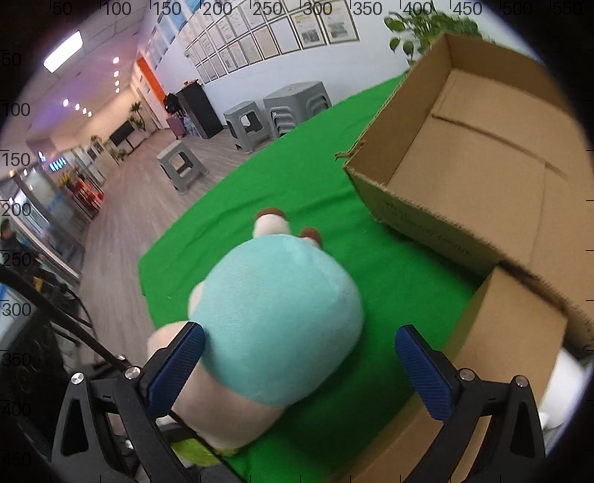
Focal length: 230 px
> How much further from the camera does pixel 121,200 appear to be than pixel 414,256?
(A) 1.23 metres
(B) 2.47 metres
B
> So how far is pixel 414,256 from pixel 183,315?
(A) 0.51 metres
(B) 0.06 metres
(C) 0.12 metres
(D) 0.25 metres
D
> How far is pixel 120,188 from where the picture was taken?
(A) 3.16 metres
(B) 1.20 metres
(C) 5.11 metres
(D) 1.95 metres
A
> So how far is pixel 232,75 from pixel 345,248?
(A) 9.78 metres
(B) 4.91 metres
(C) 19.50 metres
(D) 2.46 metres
D
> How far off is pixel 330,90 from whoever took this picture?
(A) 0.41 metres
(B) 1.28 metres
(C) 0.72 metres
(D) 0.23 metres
B
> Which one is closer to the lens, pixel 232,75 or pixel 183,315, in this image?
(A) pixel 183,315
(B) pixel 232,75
A
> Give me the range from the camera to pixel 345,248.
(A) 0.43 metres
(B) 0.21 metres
B
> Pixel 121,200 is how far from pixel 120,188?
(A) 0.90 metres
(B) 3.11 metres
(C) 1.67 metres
A
